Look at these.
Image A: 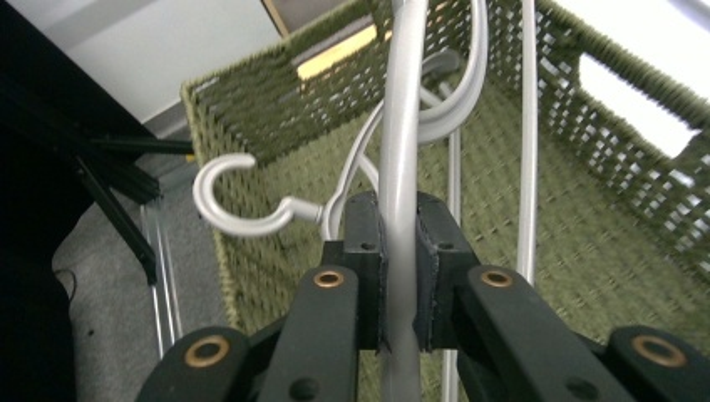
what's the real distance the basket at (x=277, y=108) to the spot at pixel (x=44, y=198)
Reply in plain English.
The estimated distance from the spot at pixel (x=44, y=198) to the basket at (x=277, y=108) is 112.0 cm.

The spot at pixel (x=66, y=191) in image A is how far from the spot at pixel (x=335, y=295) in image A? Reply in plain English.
The direct distance between the spot at pixel (x=335, y=295) in image A and the spot at pixel (x=66, y=191) in image A works out to 138.7 cm.

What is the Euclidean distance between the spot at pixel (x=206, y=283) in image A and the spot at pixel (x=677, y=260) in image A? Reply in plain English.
The segment joining the spot at pixel (x=206, y=283) in image A and the spot at pixel (x=677, y=260) in image A has a length of 107.3 cm.

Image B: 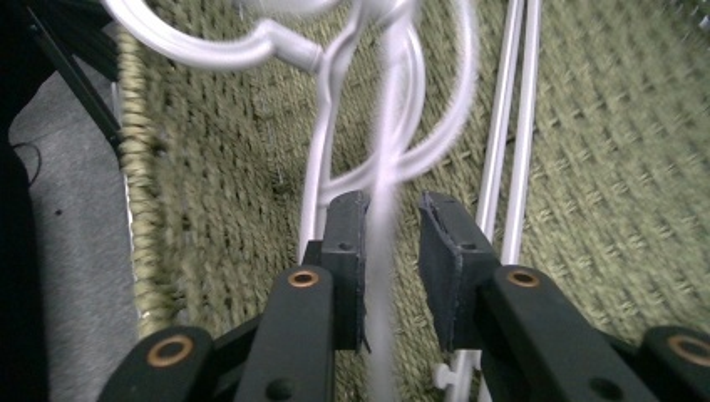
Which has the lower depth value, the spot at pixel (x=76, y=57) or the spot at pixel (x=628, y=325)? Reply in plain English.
In the depth comparison of the spot at pixel (x=76, y=57) and the spot at pixel (x=628, y=325), the closer one is the spot at pixel (x=628, y=325).

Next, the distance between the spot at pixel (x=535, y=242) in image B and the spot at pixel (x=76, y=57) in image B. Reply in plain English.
The spot at pixel (x=535, y=242) in image B and the spot at pixel (x=76, y=57) in image B sit about 135.2 cm from each other.

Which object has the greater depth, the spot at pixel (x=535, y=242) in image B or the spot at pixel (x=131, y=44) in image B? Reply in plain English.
Between the spot at pixel (x=535, y=242) in image B and the spot at pixel (x=131, y=44) in image B, the one lying at greater depth is the spot at pixel (x=535, y=242) in image B.

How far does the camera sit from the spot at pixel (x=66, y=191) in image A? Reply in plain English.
The spot at pixel (x=66, y=191) in image A appears at a camera distance of 112.2 cm.

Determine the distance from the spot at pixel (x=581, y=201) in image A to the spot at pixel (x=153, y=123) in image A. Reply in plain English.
The real-world distance between the spot at pixel (x=581, y=201) in image A and the spot at pixel (x=153, y=123) in image A is approximately 148.0 cm.

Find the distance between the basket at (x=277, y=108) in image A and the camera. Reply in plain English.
The basket at (x=277, y=108) in image A lies at roughly 34.0 cm from the camera.

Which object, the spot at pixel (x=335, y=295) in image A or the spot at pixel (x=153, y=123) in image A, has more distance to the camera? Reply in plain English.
Of the spot at pixel (x=335, y=295) in image A and the spot at pixel (x=153, y=123) in image A, the camera is farther from the spot at pixel (x=153, y=123) in image A.

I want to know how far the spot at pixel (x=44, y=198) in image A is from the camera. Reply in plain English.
The spot at pixel (x=44, y=198) in image A sits 106.6 cm from the camera.

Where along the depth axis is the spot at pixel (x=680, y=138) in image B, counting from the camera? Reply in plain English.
The distance between the lens and the spot at pixel (x=680, y=138) in image B is 18.3 cm.

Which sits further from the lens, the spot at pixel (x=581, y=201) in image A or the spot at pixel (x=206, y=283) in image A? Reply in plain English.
From the camera's viewpoint, the farther of the spot at pixel (x=206, y=283) in image A and the spot at pixel (x=581, y=201) in image A is the spot at pixel (x=206, y=283) in image A.

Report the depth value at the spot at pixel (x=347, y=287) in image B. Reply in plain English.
Along the camera's viewing axis, the spot at pixel (x=347, y=287) in image B is 7.7 cm out.

